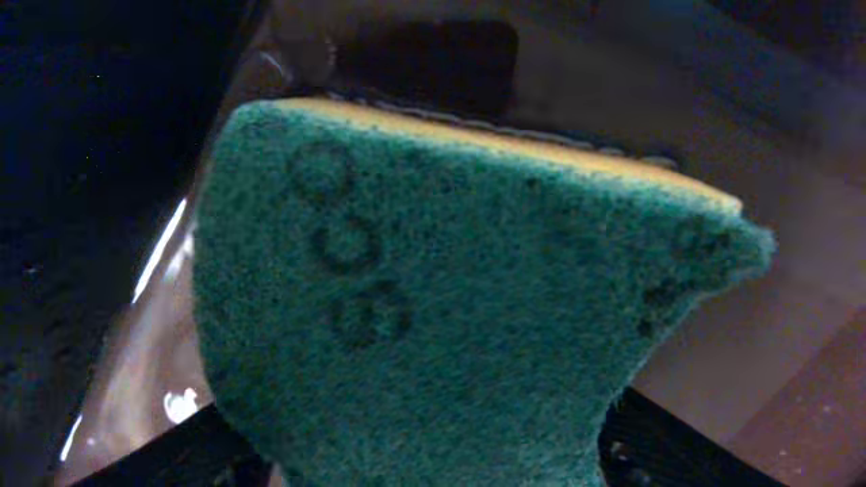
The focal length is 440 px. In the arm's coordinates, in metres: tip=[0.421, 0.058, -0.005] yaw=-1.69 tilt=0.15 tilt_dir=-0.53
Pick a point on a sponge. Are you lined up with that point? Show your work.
Sponge: pixel (447, 311)
Going straight down, the gripper lands at: (432, 399)
Gap right in the picture ≈ 0.000 m
Gap up in the picture ≈ 0.033 m
Picture right, in the arm's axes = (cos(yaw), sin(yaw)) = (cos(-1.69), sin(-1.69)) = (-0.119, -0.993)
Picture up, in the arm's axes = (-sin(yaw), cos(yaw)) = (0.993, -0.119)
Move = gap right × picture right + gap up × picture up = 0.000 × (-0.119, -0.993) + 0.033 × (0.993, -0.119) = (0.033, -0.004) m
Target = tip + move = (0.421, 0.058) + (0.033, -0.004) = (0.454, 0.054) m
Distance to move = √(0.033² + (-0.004)²) = 0.033 m
Lined up (within 0.02 m)? 0.033 ≥ 0.02, so no
